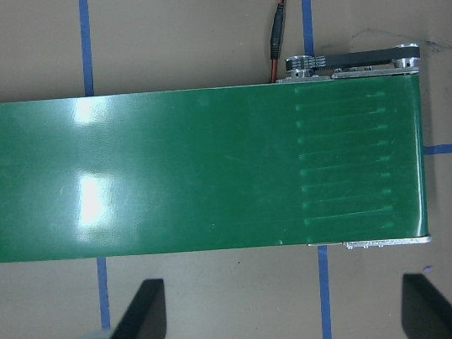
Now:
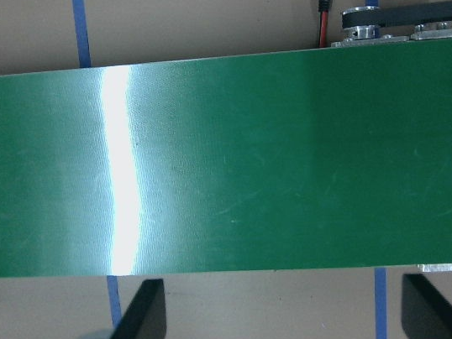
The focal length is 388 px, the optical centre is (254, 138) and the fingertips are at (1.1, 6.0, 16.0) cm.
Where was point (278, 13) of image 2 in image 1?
[240, 60]
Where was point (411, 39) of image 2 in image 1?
[331, 78]
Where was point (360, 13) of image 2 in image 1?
[298, 60]
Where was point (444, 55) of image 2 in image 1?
[353, 89]
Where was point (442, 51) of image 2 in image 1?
[352, 86]
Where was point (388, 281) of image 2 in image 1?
[329, 268]
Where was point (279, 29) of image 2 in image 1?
[241, 71]
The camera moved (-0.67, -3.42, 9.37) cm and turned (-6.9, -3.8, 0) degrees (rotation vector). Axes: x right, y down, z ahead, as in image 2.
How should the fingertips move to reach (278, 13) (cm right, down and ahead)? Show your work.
Match in image 1: (240, 60)
Lens distortion: small
Without the rotation = (240, 60) rotated by (6.9, 3.8, 0) degrees = (266, 10)
Shift in x = 266 - 278 = -12 px
Pixels from centre = 266 - 254 = 12 px
Depth = (focal length · move right - pixels from centre · move ahead) / shift = (388 · (-0.67) - 12 · 9.37) / (-12) = (-259.96 - 112.44) / (-12) = -372.4 / (-12) = 31.0 cm
Right of the camera = (x - centre x) · depth / focal length = (278 - 254) · 31.0 / 388 = 1.9 cm
Down from the camera = (y - centre y) · depth / focal length = (13 - 138) · 31.0 / 388 = -10.0 cm
Offset = (right, down, depth) - fingertips = (1.9, -10.0, 31.0) - (1.1, 6.0, 16.0) = (0.8, -16.0, 15.0) cm
Is that point where the fingertips would close? no
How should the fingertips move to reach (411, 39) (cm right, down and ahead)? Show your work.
Match in image 1: (331, 78)
Lens distortion: small
Without the rotation = (331, 78) rotated by (6.9, 3.8, 0) degrees = (361, 28)
Shift in x = 361 - 411 = -50 px
Pixels from centre = 361 - 254 = 107 px
Depth = (focal length · move right - pixels from centre · move ahead) / shift = (388 · (-0.67) - 107 · 9.37) / (-50) = (-259.96 - 1002.59) / (-50) = -1262.55 / (-50) = 25.3 cm
Right of the camera = (x - centre x) · depth / focal length = (411 - 254) · 25.3 / 388 = 10.2 cm
Down from the camera = (y - centre y) · depth / focal length = (39 - 138) · 25.3 / 388 = -6.5 cm
Offset = (right, down, depth) - fingertips = (10.2, -6.5, 25.3) - (1.1, 6.0, 16.0) = (9.1, -12.5, 9.3) cm
Is that point where the fingertips would close? no
